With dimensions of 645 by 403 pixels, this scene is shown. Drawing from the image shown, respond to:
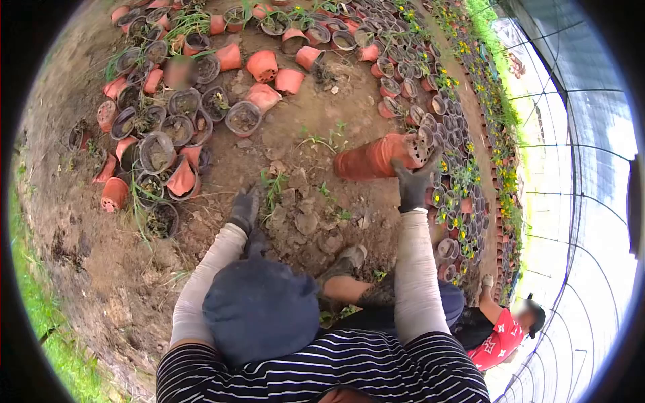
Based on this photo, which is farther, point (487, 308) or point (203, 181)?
point (487, 308)

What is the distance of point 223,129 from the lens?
20.44 inches

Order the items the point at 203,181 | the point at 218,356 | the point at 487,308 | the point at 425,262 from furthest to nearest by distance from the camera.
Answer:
the point at 487,308
the point at 203,181
the point at 425,262
the point at 218,356

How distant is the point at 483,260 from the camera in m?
1.327

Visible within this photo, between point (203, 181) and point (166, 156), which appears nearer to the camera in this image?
point (166, 156)

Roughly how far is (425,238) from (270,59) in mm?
616

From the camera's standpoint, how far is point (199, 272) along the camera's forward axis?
12.61 inches

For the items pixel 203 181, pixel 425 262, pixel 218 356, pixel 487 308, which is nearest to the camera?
pixel 218 356

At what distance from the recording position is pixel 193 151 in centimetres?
42.8

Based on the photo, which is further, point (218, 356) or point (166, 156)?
point (166, 156)

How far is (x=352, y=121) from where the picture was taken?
0.712 metres

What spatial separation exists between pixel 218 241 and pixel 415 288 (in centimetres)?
38.4

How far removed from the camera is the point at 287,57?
1.947 ft

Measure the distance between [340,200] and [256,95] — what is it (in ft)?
1.424

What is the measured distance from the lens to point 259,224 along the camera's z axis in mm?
593

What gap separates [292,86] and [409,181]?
440 mm

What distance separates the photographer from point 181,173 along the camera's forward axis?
37.8 cm

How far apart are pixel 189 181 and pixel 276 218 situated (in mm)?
254

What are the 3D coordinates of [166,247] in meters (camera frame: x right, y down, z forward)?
(-0.474, 0.120, 0.469)

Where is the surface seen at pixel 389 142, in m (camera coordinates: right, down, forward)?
(0.137, -0.139, 0.419)

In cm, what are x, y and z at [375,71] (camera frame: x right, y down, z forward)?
(20.7, -57.3, 72.3)

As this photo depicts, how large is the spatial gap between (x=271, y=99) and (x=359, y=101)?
1.172 ft

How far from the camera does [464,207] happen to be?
94.0 cm
